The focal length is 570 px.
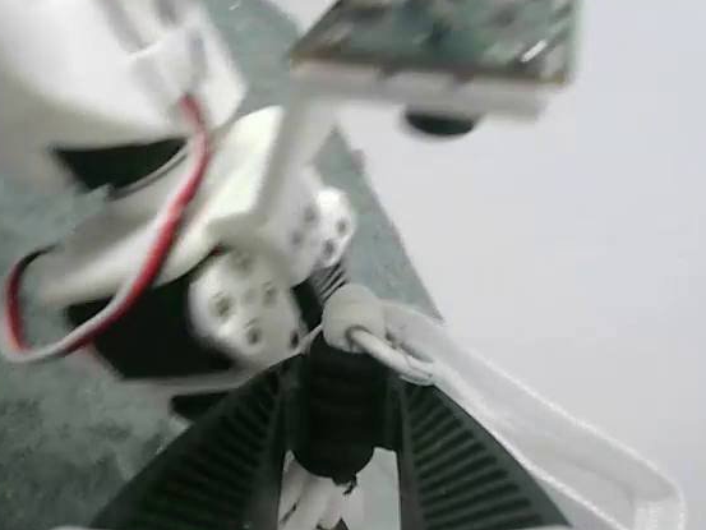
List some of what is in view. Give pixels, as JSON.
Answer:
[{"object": "ring", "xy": [353, 319]}]

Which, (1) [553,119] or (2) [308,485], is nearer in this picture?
(2) [308,485]

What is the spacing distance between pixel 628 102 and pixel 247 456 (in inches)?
19.07

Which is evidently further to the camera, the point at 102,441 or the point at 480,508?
the point at 102,441

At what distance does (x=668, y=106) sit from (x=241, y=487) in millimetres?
486

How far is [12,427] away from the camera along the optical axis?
260 mm

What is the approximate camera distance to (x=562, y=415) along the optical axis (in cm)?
48.5

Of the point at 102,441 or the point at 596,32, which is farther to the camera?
the point at 596,32

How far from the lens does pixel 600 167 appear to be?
0.49m

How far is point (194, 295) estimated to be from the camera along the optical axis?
0.393 ft

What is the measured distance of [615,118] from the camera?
482mm

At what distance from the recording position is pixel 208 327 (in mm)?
122

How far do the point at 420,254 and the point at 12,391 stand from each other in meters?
0.39

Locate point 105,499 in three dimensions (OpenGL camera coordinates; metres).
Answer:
(-0.112, -0.106, -0.270)

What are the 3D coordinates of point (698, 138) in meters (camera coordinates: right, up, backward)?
(0.274, 0.100, -0.443)

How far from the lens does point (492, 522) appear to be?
0.08m

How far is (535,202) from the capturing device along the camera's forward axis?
1.699 ft

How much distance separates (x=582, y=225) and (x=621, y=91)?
4.66 inches
